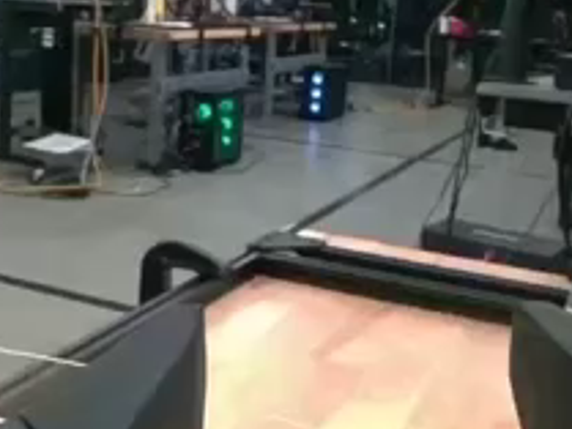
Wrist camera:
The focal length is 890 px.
Q: Camera-wise, the point at 305,239 or the point at 291,318, which is closer?
1. the point at 305,239 2. the point at 291,318
A: 2. the point at 291,318
Q: Tell me how far into the scene the point at 283,154 sits, measured from the camera.
1. 18.0 feet 2. 36.6 feet
A: 1. 18.0 feet
Q: What's the depth of the point at 447,269 in this frame?
1. 0.7 feet 2. 1.4 feet 3. 2.7 feet
A: 3. 2.7 feet
Q: Report the depth value at the point at 494,83.
1. 4.6 feet 2. 0.5 feet 3. 1.0 feet 4. 2.1 feet
A: 1. 4.6 feet
Q: Tell me the distance from the camera to the point at 61,217.
1. 7.1 feet 2. 2.2 feet 3. 12.9 feet 4. 4.0 feet
A: 3. 12.9 feet
Q: How far away from the viewer does the point at 154,31 sit?
1. 16.0 feet 2. 48.5 feet 3. 33.5 feet 4. 23.2 feet
A: 1. 16.0 feet
Q: In the actual world, the point at 154,31 is how far from the point at 305,239?
1. 5.6 feet 2. 13.8 feet 3. 8.8 feet 4. 21.6 feet
A: 2. 13.8 feet
